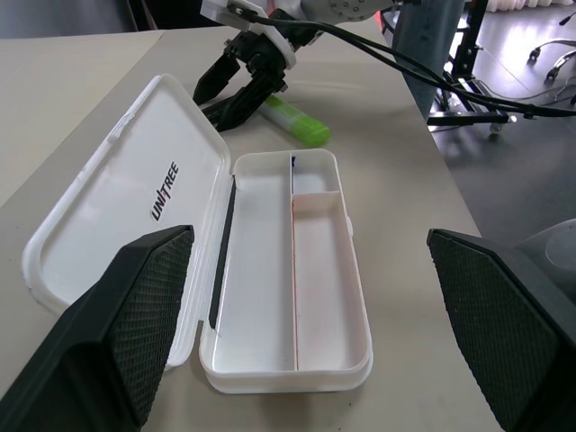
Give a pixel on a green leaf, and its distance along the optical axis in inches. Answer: Not in this picture
From where this photo was taken, how far away is pixel <271, 326>? Answer: Approximately 7.8 inches
quick check: pixel <303, 356> or pixel <274, 258> closer to cam? Answer: Pixel <303, 356>
depth of the pencil case near <136, 217> Answer: Approximately 7.1 inches
